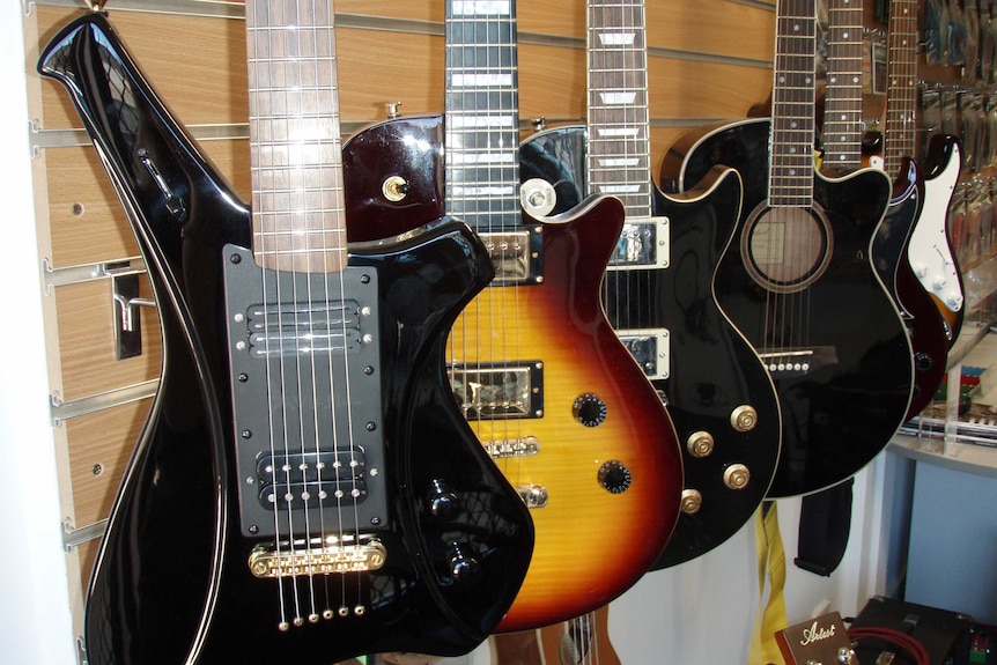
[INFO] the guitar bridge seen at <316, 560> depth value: 90.8 centimetres
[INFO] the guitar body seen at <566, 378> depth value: 104.4 centimetres
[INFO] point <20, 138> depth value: 96.6 centimetres
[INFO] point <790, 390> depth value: 126.1 centimetres
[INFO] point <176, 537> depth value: 88.3 centimetres
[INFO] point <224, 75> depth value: 105.6 centimetres
